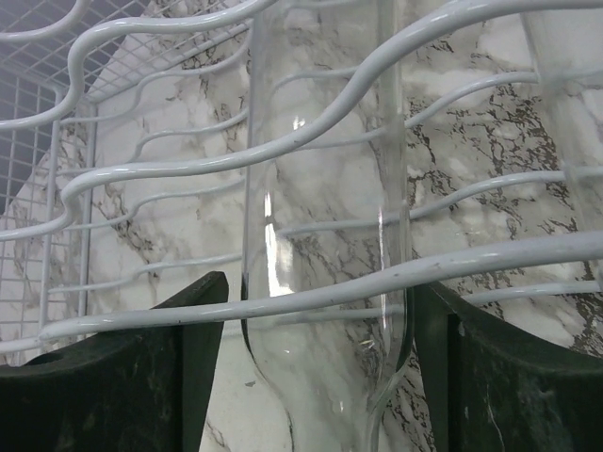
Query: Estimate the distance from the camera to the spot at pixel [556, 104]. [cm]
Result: Its depth is about 15.6cm.
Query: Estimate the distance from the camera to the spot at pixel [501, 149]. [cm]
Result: Its depth is about 16.5cm.
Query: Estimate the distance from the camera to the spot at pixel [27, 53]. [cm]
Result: Its depth is about 31.6cm.
